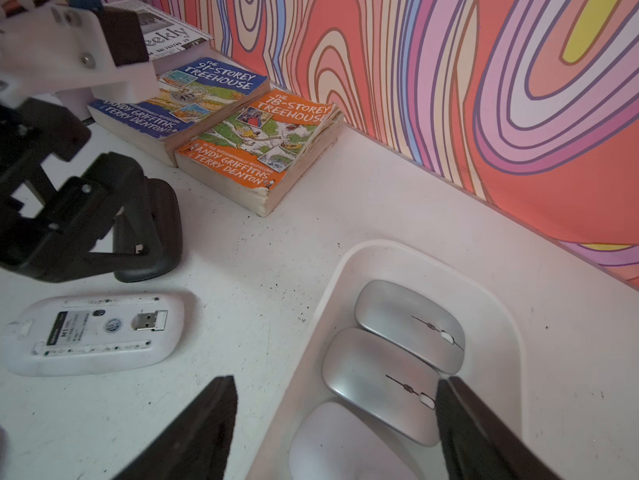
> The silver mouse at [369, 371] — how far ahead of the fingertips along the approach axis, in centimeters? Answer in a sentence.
The remaining forward travel before the fingers are even with the silver mouse at [369, 371] is 9.3 centimeters.
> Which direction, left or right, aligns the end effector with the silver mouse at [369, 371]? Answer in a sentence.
In the photo, the silver mouse at [369, 371] is found to the right of the gripper.
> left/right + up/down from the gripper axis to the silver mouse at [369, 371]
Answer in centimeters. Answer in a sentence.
The in-plane displacement from the gripper axis to the silver mouse at [369, 371] amounts to 2.2 centimeters to the right and 10.5 centimeters down.
